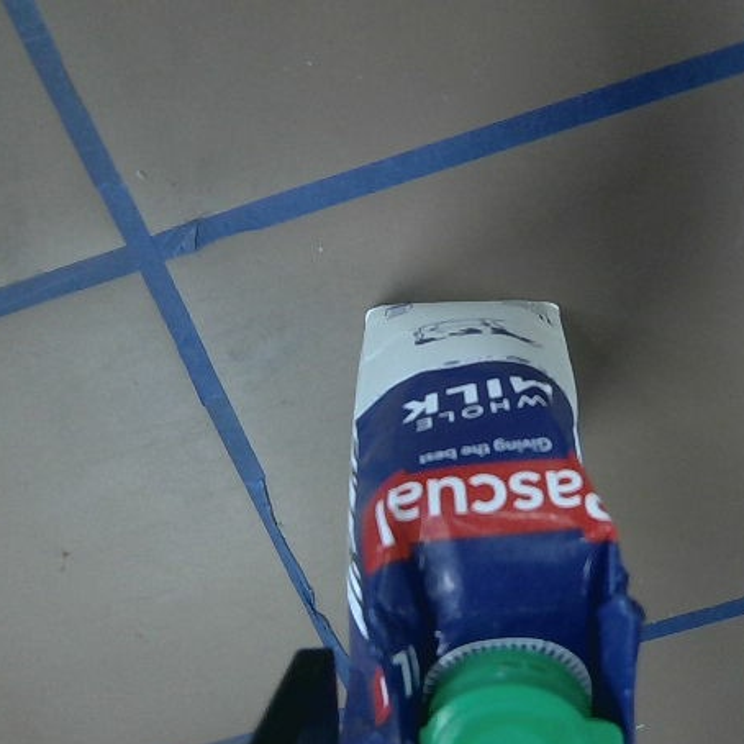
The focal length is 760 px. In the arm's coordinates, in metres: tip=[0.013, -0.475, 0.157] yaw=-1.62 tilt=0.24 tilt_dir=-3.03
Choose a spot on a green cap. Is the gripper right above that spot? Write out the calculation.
Green cap: pixel (507, 725)
Where the gripper would land: (539, 667)
Gap right in the picture ≈ -0.009 m
Gap up in the picture ≈ 0.013 m (measured in the arm's xy plane; from this camera angle, the point appears below the landing spot)
Picture right, in the arm's axes = (cos(yaw), sin(yaw)) = (cos(-1.62), sin(-1.62)) = (-0.049, -0.999)
Picture up, in the arm's axes = (-sin(yaw), cos(yaw)) = (0.999, -0.049)
Move = gap right · picture right + gap up · picture up = -0.009 · (-0.049, -0.999) + 0.013 · (0.999, -0.049) = (0.013, 0.008) m
Target = tip + move = (0.013, -0.475) + (0.013, 0.008) = (0.026, -0.467) m
Distance to move = √(0.013² + 0.008²) = 0.015 m
Lined up (within 0.02 m)? 0.015 < 0.02, so yes
